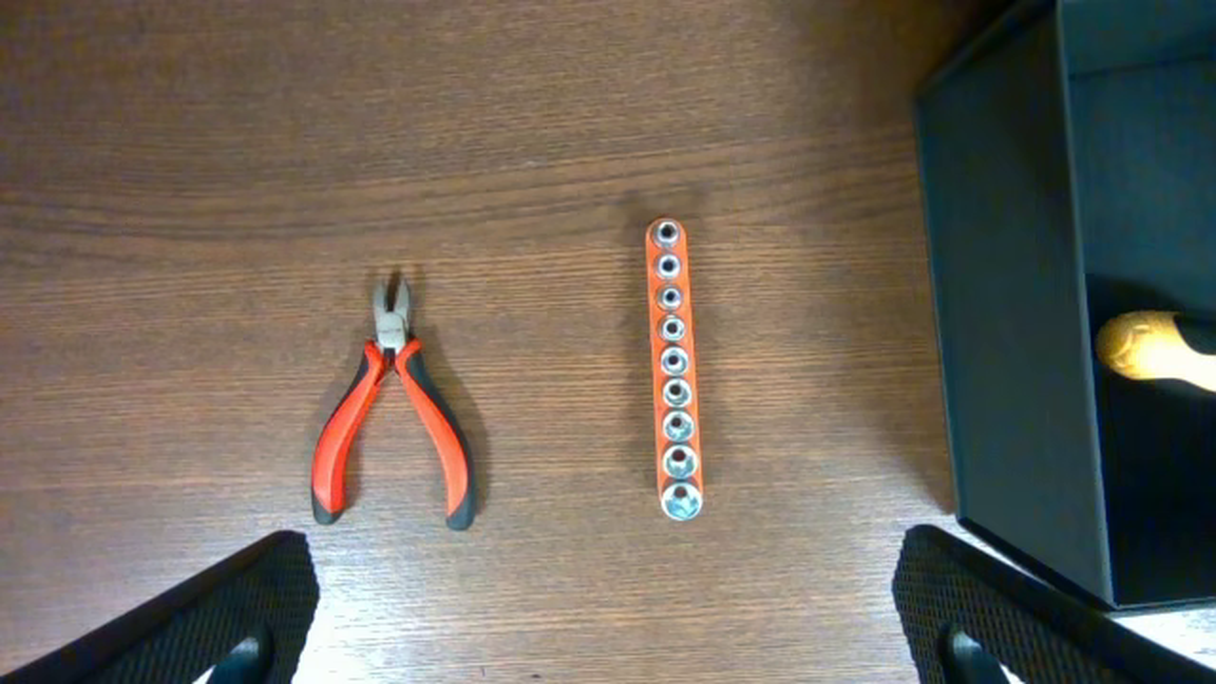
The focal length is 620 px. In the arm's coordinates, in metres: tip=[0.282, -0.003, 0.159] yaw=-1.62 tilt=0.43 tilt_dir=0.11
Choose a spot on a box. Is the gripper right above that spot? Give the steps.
Box: at (1066, 113)
Spot straight below the gripper: (635, 408)
Offset right in the image ≈ 0.123 m
Offset up in the image ≈ 0.097 m
Image right, in the arm's axes = (cos(yaw), sin(yaw)) = (cos(-1.62), sin(-1.62)) = (-0.049, -0.999)
Image up, in the arm's axes = (-sin(yaw), cos(yaw)) = (0.999, -0.049)
Move = offset right × image right + offset up × image up = 0.123 × (-0.049, -0.999) + 0.097 × (0.999, -0.049) = (0.091, -0.128) m
Target = tip + move = (0.282, -0.003) + (0.091, -0.128) = (0.373, -0.131) m
Length of the move = √(0.091² + (-0.128)²) = 0.157 m
Lined up (within 0.02 m)? 0.157 ≥ 0.02, so no
